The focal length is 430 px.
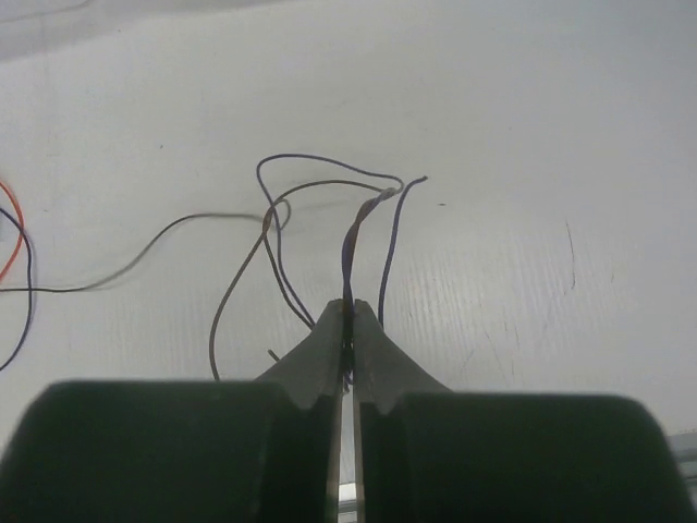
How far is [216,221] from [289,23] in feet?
0.54

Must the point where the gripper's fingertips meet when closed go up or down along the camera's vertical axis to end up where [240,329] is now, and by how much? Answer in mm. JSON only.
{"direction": "down", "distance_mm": 27}

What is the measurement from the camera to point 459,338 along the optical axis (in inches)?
11.65

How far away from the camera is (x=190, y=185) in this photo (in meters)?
0.31

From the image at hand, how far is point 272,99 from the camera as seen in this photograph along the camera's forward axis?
12.54 inches

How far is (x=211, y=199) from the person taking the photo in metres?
0.31

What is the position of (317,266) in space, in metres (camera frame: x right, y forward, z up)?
(-0.023, 0.304, 0.001)

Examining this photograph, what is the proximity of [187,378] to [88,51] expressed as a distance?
0.26 m

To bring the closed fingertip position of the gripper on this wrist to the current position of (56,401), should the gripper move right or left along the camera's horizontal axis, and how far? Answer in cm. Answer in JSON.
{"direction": "left", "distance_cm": 2.1}

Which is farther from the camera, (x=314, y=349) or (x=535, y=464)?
(x=314, y=349)

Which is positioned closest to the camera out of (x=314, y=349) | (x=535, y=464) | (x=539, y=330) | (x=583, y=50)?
(x=535, y=464)

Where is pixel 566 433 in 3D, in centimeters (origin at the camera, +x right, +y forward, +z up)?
(1.6, 3.1, -1.2)

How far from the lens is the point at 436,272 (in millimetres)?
301

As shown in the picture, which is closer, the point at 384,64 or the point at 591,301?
the point at 591,301

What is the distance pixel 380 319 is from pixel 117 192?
21.6 cm

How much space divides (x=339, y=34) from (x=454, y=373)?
0.871 ft

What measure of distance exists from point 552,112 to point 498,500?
1.120ft

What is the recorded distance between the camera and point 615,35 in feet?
1.04

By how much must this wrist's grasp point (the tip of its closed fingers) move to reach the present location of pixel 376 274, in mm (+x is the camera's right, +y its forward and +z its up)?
(20, 153, 13)

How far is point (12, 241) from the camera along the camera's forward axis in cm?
31.2

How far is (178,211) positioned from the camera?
31.1 centimetres

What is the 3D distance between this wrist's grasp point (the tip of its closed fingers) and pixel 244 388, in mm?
117

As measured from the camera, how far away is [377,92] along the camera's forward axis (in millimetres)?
317

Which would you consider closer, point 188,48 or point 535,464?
point 535,464

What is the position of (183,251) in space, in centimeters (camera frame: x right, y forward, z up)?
(-12.1, 30.8, 1.2)

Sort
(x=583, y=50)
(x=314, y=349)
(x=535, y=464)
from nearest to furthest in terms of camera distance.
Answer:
(x=535, y=464)
(x=314, y=349)
(x=583, y=50)
